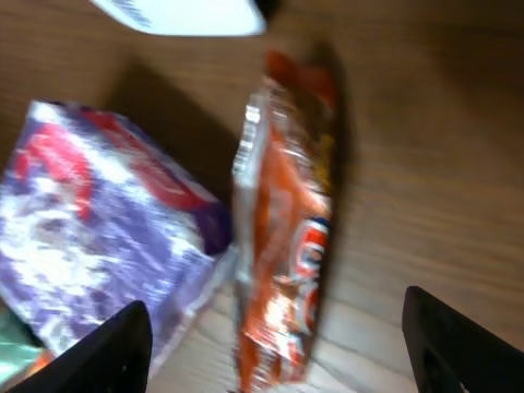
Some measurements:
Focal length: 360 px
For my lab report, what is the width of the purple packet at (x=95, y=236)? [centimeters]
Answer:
Around 13.3 cm
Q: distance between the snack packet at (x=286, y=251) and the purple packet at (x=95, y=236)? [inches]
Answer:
Around 3.6 in
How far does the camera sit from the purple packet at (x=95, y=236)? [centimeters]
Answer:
Around 17.1 cm
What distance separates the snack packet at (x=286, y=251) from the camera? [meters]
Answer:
Around 0.164 m
